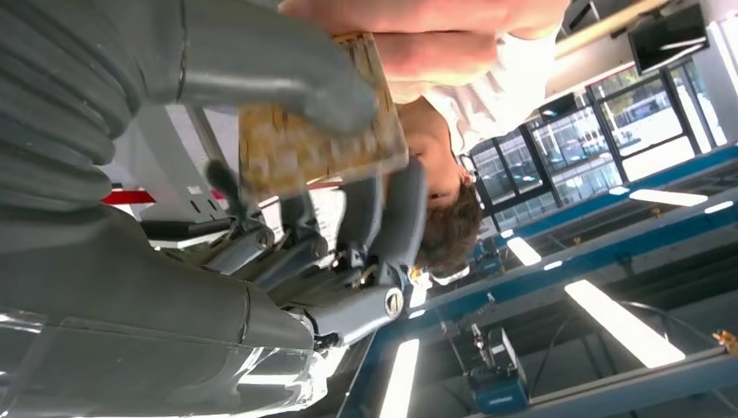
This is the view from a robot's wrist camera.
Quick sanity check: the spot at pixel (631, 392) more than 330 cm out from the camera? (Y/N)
N
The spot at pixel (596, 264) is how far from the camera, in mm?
3654 mm
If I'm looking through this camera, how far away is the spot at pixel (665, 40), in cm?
229.5 cm
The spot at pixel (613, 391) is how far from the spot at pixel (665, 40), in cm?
210.3 cm
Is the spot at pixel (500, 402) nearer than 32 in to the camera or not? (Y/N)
N
